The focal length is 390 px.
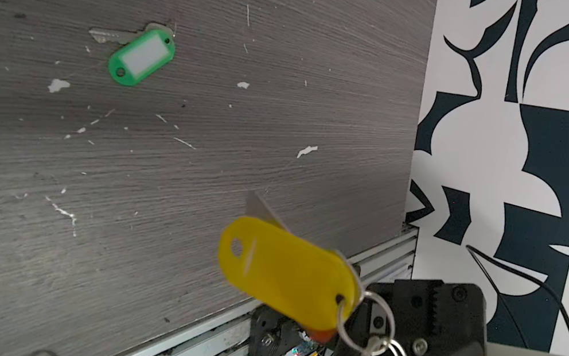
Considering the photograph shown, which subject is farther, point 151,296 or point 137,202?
point 151,296

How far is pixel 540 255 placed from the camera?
56.6 cm

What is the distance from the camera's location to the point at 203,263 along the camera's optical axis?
1.292 ft

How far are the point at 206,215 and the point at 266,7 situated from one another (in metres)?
0.19

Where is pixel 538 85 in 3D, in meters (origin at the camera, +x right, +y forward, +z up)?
(0.418, 0.555, 0.147)

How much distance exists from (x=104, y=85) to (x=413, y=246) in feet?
1.94

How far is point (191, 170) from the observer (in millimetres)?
364

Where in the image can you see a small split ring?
[374,348]

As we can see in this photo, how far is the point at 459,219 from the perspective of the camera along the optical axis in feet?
2.19

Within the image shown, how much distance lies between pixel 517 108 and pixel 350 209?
1.109ft

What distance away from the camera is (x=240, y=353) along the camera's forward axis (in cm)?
45.0

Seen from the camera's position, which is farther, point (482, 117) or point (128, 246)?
point (482, 117)

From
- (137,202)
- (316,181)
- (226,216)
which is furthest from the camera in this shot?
(316,181)

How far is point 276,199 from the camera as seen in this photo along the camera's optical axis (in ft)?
1.45

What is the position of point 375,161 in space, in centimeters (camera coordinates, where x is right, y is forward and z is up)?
(14.1, 57.2, 2.5)

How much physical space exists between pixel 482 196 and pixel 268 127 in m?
0.44

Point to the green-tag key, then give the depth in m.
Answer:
(105, 36), 0.300 m

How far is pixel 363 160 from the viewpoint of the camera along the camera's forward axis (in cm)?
55.0

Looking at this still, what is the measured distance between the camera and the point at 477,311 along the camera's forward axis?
0.527 ft
